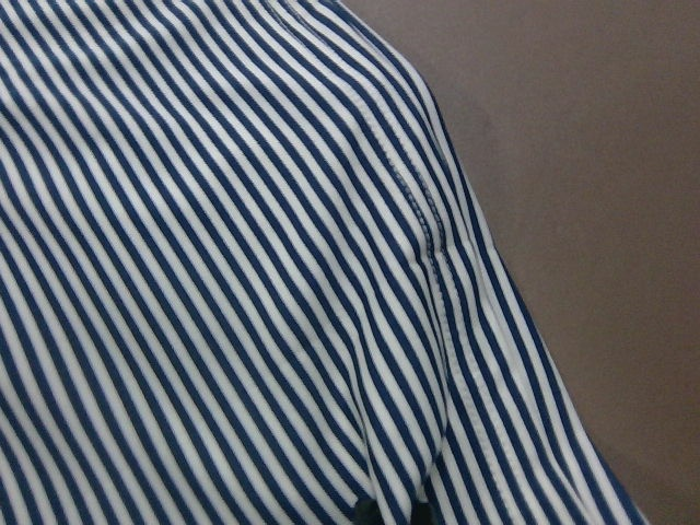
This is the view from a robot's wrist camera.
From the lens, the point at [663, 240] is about 0.184 meters away.
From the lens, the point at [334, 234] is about 0.169 meters away.
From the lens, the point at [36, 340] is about 0.159 meters away.
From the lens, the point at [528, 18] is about 0.216 meters away.
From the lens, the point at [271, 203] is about 0.172 meters away.
